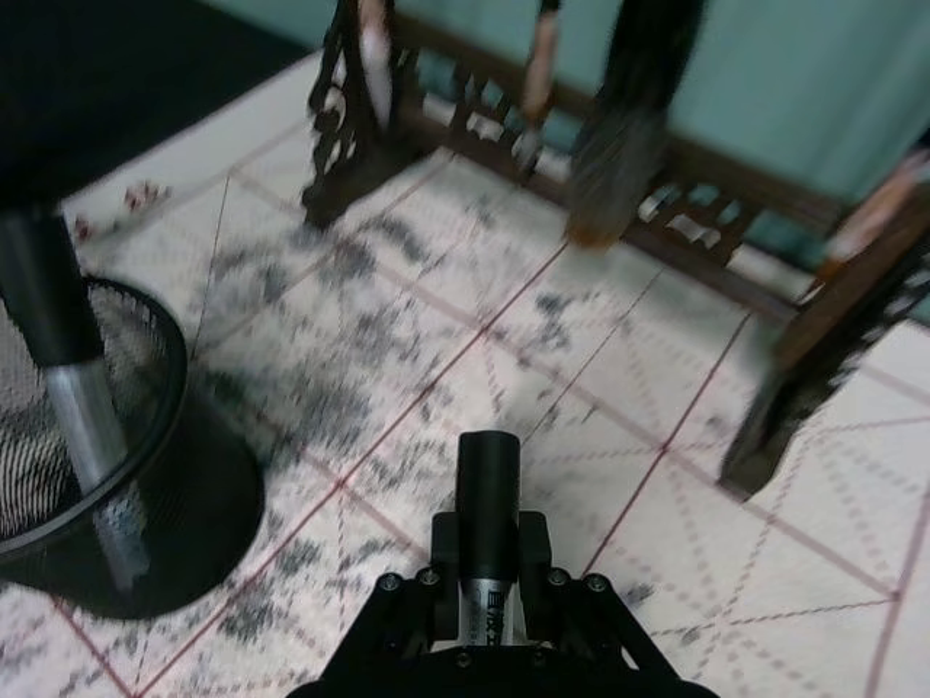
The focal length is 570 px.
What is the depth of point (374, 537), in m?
0.23
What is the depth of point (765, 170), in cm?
19.6
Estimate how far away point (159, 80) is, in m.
0.40
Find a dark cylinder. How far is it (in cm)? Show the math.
Position in the image: (488, 454)
Edge pixels: (486, 577), (488, 430)
Apparent size = sqrt((488 - 486)^2 + (577 - 430)^2) = 147 px
Physical size: about 4.1 cm
Depth = focal length * physical size / apparent size = 570 * 4.1 / 147 = 15.9 cm
